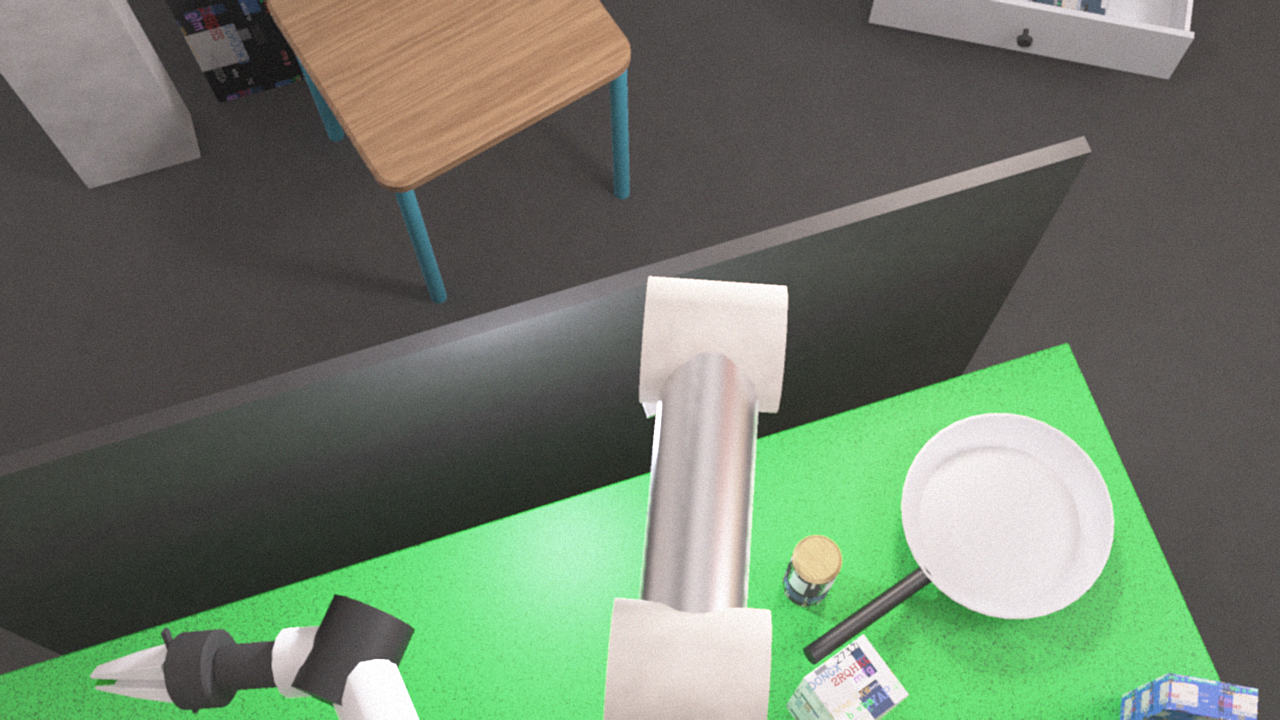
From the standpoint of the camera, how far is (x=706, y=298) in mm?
1203

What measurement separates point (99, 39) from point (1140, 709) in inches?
70.62

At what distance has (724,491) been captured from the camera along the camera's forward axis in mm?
1128

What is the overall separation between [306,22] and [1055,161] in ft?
3.998

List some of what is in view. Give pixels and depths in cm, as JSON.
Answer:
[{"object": "pan", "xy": [996, 524], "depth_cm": 174.7}]

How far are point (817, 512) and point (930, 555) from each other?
0.452 feet

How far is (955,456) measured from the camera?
5.827 feet

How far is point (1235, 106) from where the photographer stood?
9.124ft

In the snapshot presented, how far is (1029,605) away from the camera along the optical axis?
66.83 inches

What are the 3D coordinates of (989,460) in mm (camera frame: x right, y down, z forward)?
(411, 118, 1774)

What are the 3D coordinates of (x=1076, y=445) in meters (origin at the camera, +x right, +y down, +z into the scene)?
(0.503, 0.098, 1.737)

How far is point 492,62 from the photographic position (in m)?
2.290

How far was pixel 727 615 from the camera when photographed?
107.2 centimetres

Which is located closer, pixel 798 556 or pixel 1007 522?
pixel 798 556

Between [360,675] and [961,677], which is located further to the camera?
[961,677]

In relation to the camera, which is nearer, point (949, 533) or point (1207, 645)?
point (949, 533)

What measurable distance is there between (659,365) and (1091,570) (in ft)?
2.435

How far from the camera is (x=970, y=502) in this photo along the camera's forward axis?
1.757 m
